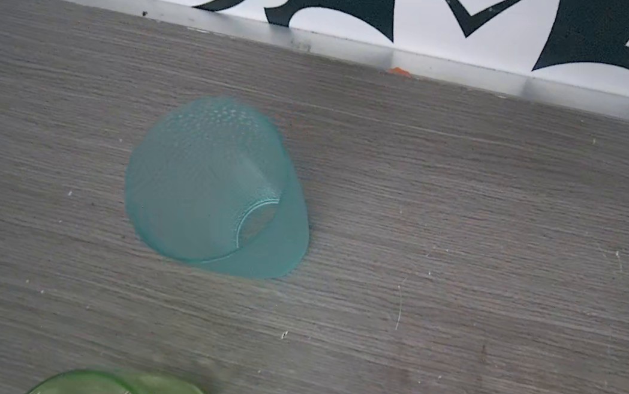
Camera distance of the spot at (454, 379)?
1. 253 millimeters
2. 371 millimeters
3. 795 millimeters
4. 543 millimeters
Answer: 1
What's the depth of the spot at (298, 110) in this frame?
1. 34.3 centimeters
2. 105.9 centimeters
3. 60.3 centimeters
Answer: 1
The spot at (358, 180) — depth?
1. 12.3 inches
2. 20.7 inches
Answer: 1
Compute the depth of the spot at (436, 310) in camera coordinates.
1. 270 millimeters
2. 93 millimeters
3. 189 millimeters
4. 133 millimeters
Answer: 1
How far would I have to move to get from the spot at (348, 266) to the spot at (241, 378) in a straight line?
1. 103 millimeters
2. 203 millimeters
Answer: 1
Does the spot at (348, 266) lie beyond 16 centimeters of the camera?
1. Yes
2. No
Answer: 1
